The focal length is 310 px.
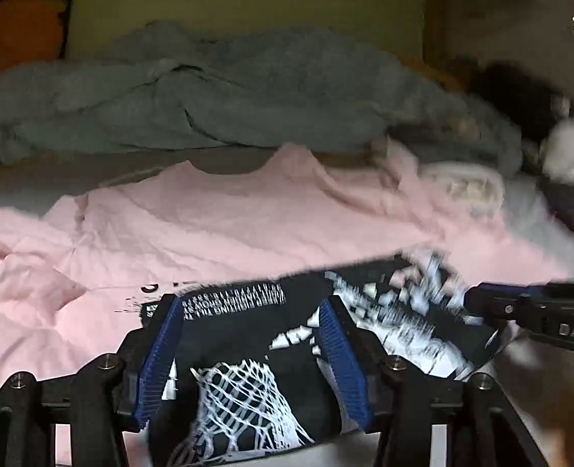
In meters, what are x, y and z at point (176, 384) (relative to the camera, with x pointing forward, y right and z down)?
(0.138, -0.054, 0.077)

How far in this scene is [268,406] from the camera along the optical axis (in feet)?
0.44

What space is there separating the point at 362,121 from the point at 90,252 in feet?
1.73

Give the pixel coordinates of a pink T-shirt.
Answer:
(224, 227)

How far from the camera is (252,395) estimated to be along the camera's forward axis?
0.14 meters

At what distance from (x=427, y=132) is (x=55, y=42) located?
1107 millimetres

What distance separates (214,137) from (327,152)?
213 mm

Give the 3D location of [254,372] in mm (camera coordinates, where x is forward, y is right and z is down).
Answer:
(151, -15, 72)

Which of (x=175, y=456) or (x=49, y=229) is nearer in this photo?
(x=175, y=456)

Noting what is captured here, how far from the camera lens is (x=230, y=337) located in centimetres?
16.9

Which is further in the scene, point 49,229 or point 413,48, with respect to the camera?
point 413,48

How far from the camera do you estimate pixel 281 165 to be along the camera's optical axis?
1.356 ft

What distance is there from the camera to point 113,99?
0.55m

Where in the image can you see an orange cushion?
(5, 33)

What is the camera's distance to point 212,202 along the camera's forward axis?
0.34 m

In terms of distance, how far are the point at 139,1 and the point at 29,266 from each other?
104.1 centimetres

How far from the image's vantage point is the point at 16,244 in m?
0.20

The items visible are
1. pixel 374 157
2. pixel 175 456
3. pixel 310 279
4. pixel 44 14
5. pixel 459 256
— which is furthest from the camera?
pixel 44 14

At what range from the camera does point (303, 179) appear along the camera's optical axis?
1.303 ft
